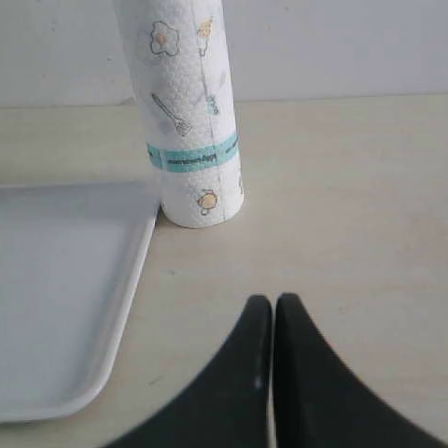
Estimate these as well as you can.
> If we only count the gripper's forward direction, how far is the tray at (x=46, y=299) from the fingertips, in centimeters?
21.0 cm
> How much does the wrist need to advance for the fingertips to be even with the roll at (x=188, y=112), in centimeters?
26.5 cm
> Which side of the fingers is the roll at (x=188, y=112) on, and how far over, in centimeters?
6.7 cm left
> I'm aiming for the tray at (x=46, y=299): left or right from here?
Left
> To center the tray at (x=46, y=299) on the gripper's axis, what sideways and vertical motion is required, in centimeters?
17.6 cm left; 12.2 cm down
